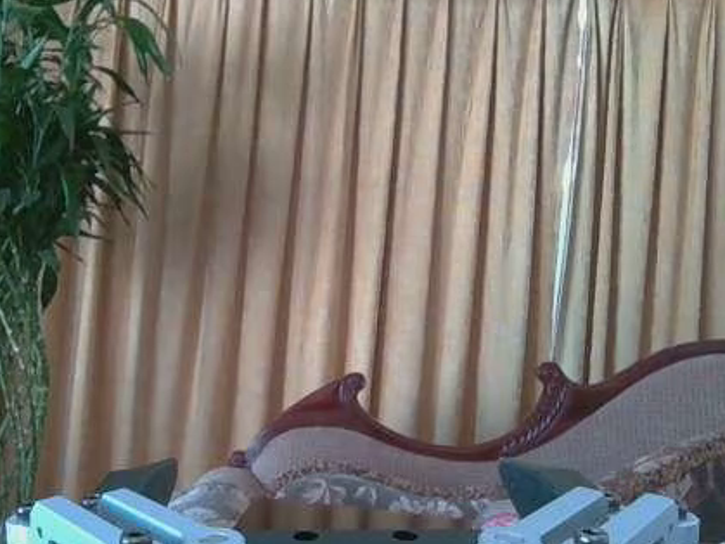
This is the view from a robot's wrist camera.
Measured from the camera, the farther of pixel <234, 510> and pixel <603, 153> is pixel <603, 153>.
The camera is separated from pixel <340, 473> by 1.7 m.
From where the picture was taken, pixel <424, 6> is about 2.6 m away.
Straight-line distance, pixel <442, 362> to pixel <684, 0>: 1.6 m.
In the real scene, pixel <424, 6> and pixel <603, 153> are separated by 0.9 m, point to point.
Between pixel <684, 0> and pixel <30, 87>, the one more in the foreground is pixel <30, 87>.
